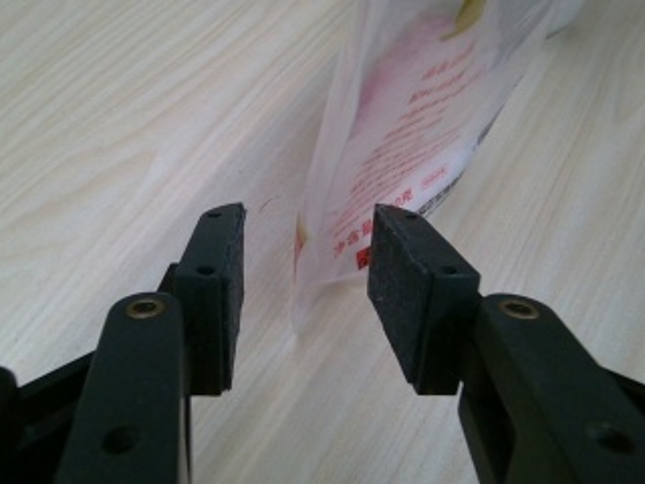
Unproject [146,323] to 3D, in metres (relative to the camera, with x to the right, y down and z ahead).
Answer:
(-0.029, 0.013, 0.069)

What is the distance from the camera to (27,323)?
0.15m

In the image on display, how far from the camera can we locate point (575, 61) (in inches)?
10.26

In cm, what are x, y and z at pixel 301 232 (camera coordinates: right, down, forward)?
(-0.6, -0.2, 11.5)

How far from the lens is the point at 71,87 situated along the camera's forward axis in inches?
8.18

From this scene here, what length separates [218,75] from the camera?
0.22 metres

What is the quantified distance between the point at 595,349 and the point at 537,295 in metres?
0.03

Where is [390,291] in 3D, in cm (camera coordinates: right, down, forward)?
(1.5, 1.1, 9.9)

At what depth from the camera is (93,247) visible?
169 mm

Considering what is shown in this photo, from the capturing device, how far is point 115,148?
0.19 metres

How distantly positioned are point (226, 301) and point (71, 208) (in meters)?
0.13

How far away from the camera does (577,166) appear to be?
22.1cm

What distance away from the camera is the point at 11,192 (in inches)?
6.90

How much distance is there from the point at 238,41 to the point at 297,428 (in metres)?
0.20

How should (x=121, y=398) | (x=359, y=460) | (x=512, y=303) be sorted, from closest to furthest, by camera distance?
(x=121, y=398)
(x=512, y=303)
(x=359, y=460)

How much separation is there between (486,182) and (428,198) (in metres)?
0.06

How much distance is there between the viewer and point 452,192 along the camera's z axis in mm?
204

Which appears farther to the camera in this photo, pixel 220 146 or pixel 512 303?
pixel 220 146

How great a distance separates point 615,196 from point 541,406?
0.644ft

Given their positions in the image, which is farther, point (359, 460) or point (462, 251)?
point (462, 251)

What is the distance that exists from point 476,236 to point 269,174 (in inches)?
3.71

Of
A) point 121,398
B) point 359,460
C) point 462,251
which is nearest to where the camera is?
point 121,398
